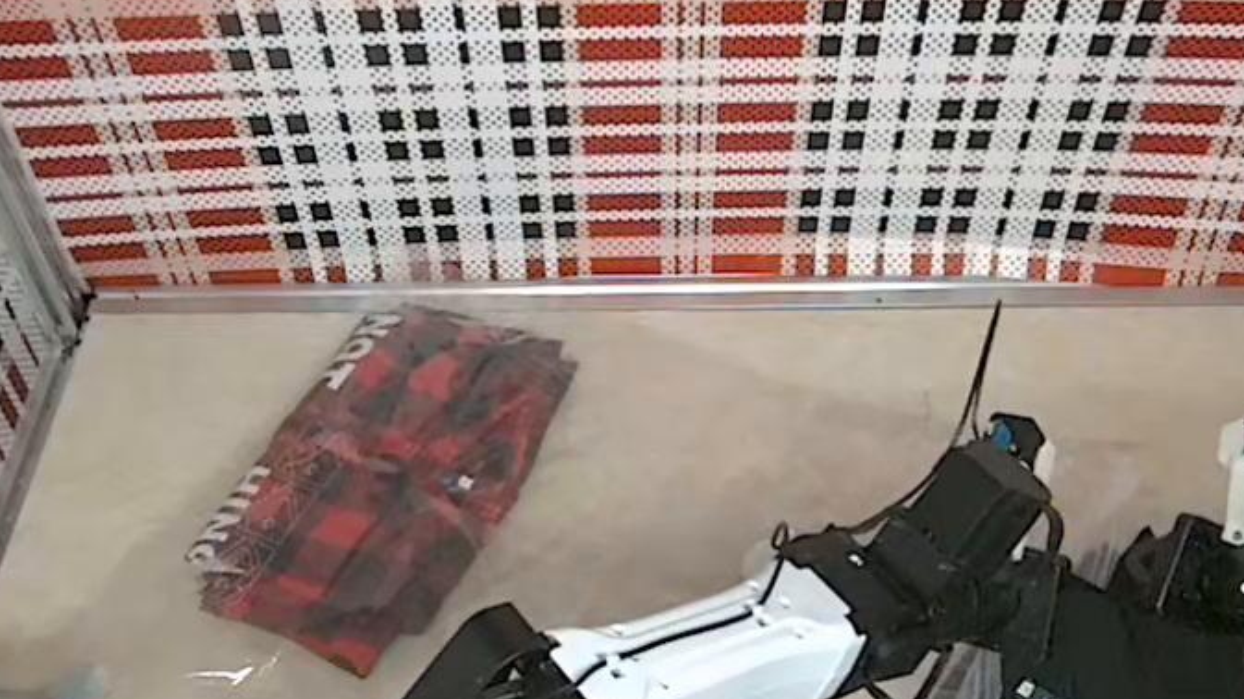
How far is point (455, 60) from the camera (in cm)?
110.7
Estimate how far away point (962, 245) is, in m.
1.274
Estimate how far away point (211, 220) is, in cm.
122.4
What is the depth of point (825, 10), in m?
1.071
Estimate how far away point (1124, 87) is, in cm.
113.1
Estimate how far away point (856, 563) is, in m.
0.727
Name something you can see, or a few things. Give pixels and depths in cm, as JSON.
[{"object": "red black plaid shirt", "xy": [348, 522], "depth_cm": 103.9}]
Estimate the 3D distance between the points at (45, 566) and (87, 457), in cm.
11.4
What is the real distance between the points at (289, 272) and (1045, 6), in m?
0.712
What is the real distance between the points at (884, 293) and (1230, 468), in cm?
51.1
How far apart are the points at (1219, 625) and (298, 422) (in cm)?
70.9
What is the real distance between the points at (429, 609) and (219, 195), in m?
0.448
